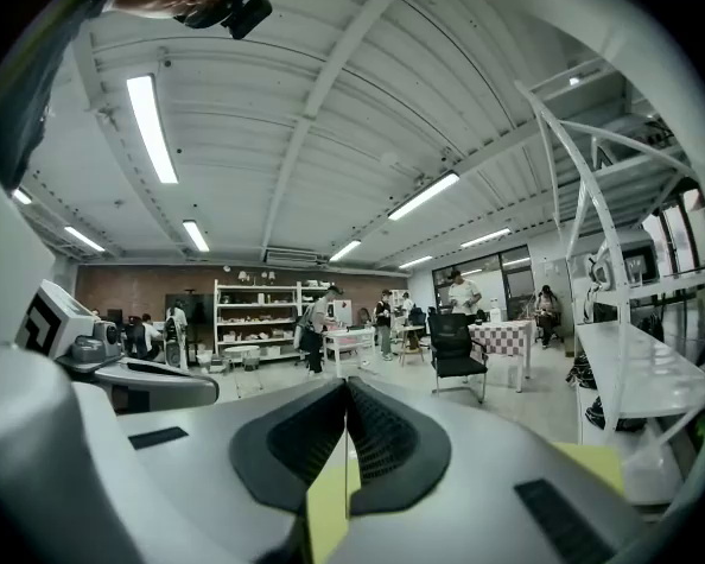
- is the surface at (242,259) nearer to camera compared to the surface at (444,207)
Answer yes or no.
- no
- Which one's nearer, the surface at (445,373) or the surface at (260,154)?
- the surface at (445,373)
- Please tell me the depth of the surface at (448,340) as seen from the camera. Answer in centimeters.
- 184 centimetres
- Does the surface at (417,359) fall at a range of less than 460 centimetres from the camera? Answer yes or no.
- yes
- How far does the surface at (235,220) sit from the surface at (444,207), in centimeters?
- 378 centimetres
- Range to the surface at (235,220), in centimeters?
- 279 centimetres
